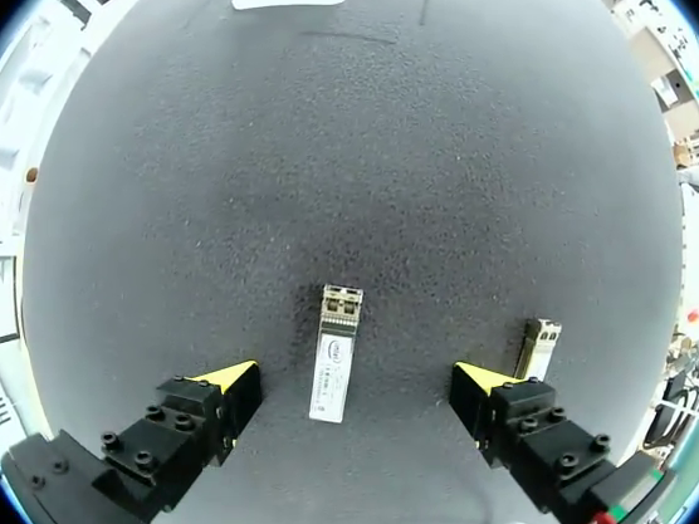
Estimate depth: the optical module.
1. 0.06 metres
2. 0.10 metres
2
